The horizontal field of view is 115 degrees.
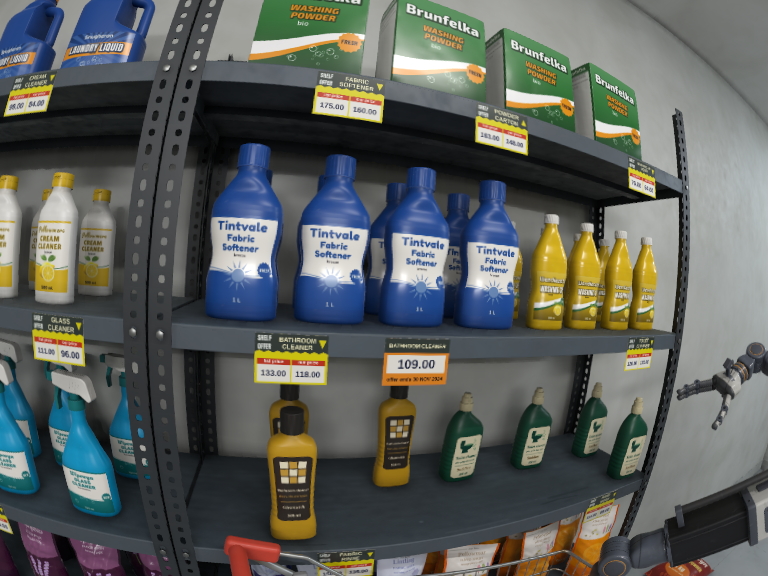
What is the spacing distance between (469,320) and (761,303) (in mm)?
2358

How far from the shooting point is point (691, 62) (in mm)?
1240

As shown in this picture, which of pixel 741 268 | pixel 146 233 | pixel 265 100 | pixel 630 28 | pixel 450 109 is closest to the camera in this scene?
pixel 146 233

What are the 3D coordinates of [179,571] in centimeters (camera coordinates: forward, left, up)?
(46.7, 35.6, -49.4)

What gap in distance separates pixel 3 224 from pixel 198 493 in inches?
24.82

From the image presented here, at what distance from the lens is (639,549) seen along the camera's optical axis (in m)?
0.435

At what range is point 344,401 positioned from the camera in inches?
35.14

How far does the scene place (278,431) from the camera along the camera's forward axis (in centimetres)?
68.1

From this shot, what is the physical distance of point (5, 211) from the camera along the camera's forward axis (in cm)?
41.3

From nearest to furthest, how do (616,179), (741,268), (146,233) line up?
(146,233) → (616,179) → (741,268)

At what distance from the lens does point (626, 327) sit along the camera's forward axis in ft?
2.460

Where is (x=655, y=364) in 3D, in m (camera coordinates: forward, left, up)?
(1.201, -1.056, -0.297)

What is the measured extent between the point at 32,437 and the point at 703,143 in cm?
259.9

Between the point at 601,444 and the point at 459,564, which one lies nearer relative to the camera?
the point at 459,564

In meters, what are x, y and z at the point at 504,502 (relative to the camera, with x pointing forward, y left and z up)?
(0.702, -0.259, -0.461)

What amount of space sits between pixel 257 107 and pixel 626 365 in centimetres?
88.1

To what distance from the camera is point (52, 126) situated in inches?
22.49

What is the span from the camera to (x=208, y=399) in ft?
2.603

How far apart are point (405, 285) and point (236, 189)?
301 millimetres

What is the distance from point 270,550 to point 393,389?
0.401 metres

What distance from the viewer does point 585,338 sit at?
0.632m

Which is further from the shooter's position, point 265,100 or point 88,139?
point 88,139

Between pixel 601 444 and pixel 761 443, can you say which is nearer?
pixel 601 444
